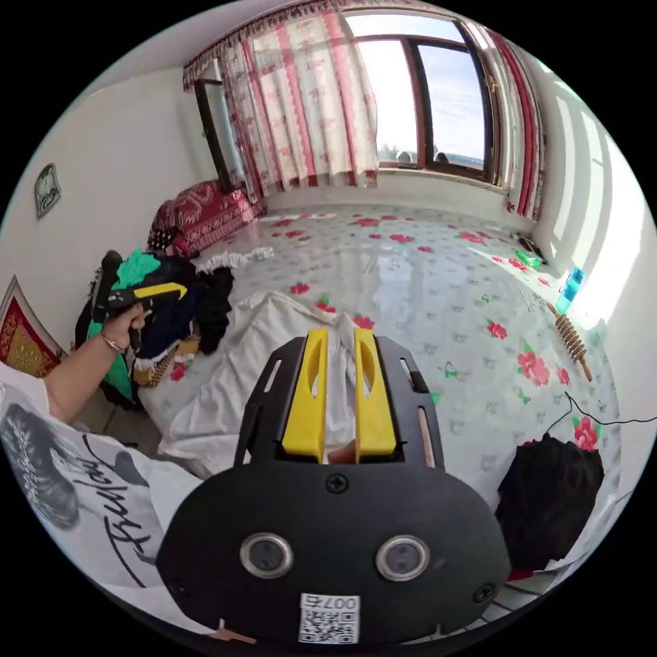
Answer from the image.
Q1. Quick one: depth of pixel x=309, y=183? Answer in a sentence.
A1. It's roughly 164.1 cm from the lens.

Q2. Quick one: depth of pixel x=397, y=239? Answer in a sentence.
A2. It's roughly 113.9 cm from the lens.

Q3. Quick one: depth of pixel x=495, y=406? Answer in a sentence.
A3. It's roughly 39.7 cm from the lens.

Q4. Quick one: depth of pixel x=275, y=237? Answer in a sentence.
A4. It's roughly 143.8 cm from the lens.

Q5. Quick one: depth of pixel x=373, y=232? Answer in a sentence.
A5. It's roughly 124.4 cm from the lens.

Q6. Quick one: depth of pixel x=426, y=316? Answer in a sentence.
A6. It's roughly 65.6 cm from the lens.

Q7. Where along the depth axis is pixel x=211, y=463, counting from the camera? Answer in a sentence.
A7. It's 38.8 cm away.

